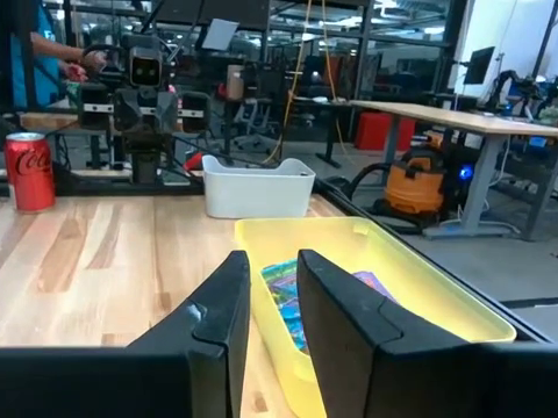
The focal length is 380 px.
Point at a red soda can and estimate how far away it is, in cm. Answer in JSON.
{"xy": [27, 145], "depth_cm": 57.3}
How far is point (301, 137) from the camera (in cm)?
502.1
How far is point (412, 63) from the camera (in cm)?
528.7
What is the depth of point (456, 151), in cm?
305.4
